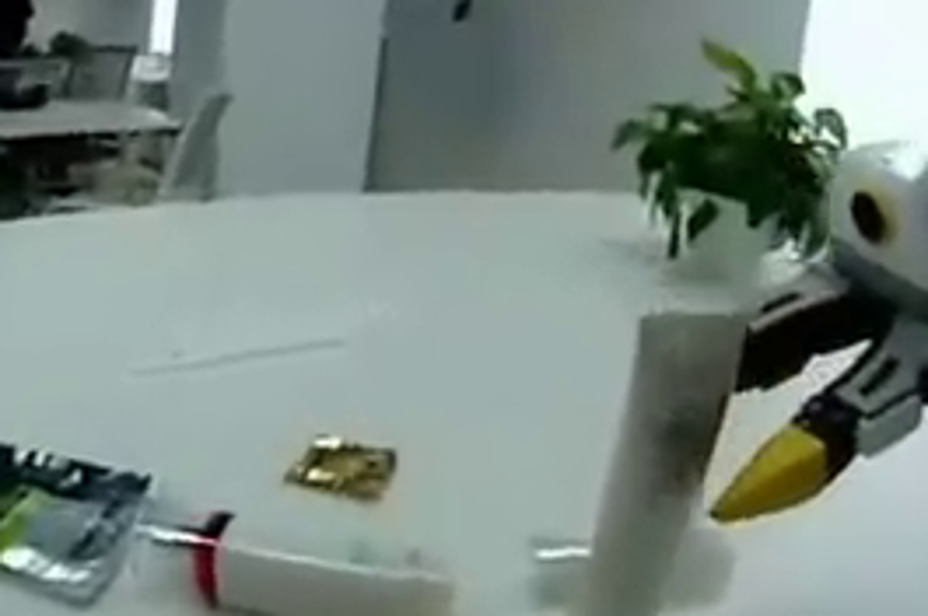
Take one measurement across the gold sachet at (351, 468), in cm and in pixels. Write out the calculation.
Physical size ≈ 6.2 cm
Opposite edges: (301, 457), (389, 478)
Size in pixels = √((389 - 301)² + (478 - 457)²) = 90 px
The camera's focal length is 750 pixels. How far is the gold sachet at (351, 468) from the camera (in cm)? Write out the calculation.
Depth = focal length × physical size / size in pixels = 750 × 6.2 / 90 = 51.7 cm
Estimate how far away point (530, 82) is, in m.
3.257
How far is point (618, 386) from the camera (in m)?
0.668
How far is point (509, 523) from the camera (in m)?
0.455
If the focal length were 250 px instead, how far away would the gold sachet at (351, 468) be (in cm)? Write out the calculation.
Depth = focal length × physical size / size in pixels = 250 × 6.2 / 90 = 17.2 cm
